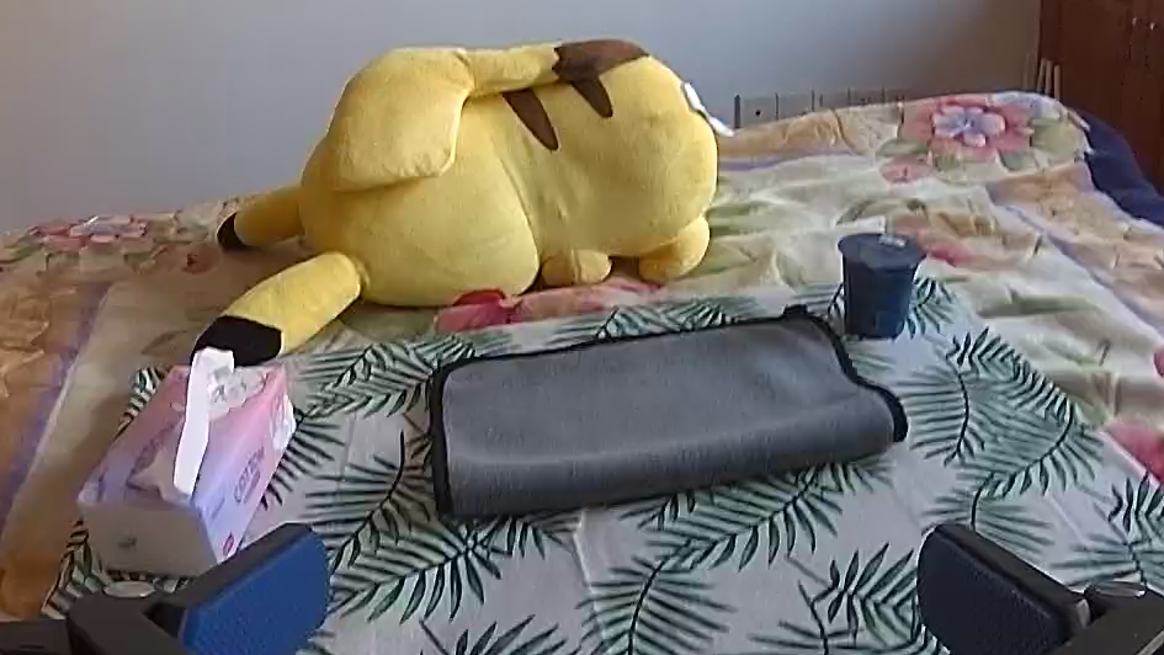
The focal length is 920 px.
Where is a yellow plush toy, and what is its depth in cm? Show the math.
Location: (497, 181)
Edge pixels: (421, 48), (469, 296)
Size in pixels = sqrt((469 - 421)^2 + (296 - 48)^2) = 253 px
True size: about 22.8 cm
Depth = focal length * true size / size in pixels = 920 * 22.8 / 253 = 82.9 cm
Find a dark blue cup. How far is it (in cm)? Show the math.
Location: (877, 285)
Edge pixels: (880, 234), (884, 339)
Size in pixels = sqrt((884 - 880)^2 + (339 - 234)^2) = 105 px
True size: about 8.2 cm
Depth = focal length * true size / size in pixels = 920 * 8.2 / 105 = 71.8 cm
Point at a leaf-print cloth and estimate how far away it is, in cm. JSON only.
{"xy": [621, 635], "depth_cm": 44.5}
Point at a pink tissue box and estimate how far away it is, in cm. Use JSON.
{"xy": [190, 466], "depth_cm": 46.7}
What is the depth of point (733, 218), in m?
0.971
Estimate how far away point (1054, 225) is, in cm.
93.6
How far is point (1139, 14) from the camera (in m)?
1.581
